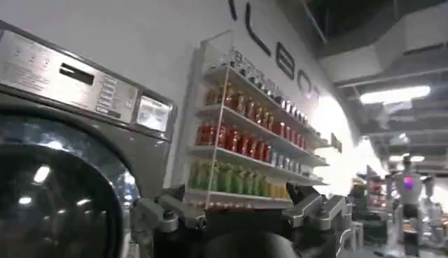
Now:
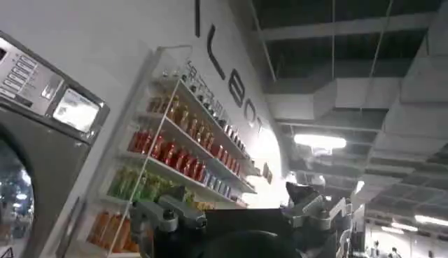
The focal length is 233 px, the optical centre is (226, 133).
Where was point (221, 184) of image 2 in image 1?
[290, 162]
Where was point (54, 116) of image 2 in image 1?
[137, 121]
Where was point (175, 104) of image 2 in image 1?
[229, 92]
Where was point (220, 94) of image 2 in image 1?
[270, 72]
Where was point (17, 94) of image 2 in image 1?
[109, 109]
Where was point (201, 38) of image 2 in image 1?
[239, 20]
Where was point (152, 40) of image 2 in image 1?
[194, 36]
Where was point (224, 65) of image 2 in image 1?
[267, 41]
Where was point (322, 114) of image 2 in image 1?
[391, 64]
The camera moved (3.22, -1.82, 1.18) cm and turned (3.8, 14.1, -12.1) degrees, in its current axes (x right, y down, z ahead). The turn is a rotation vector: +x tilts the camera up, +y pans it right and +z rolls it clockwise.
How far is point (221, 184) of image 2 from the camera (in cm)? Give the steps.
In image 1: (290, 162)
Lens distortion: small
Corrected for the turn = (290, 162) rotated by (-3.8, -14.1, 12.1) degrees = (223, 183)
Parallax in x = 223 − 221 = 2 px, too small to triangulate
Depth by eye ≈ 316.2 cm
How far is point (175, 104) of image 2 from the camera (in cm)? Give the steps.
In image 1: (229, 92)
Lens distortion: small
Corrected for the turn = (229, 92) rotated by (-3.8, -14.1, 12.1) degrees = (178, 102)
Parallax in x = 178 − 175 = 3 px, too small to triangulate
Depth by eye ≈ 192.4 cm
